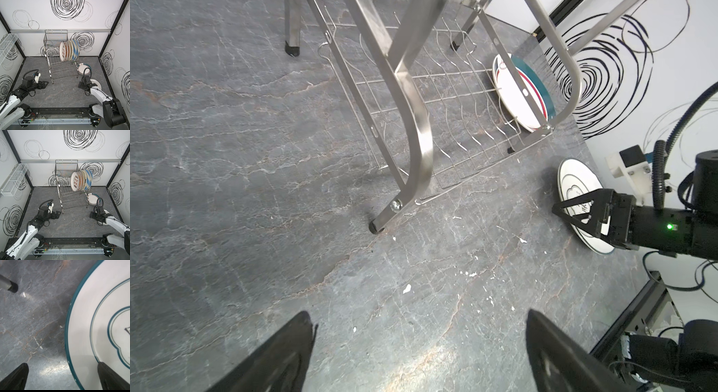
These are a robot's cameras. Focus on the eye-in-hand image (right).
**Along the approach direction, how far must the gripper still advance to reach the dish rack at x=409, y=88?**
Close to 94mm.

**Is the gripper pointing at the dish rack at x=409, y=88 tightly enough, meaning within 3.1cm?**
no

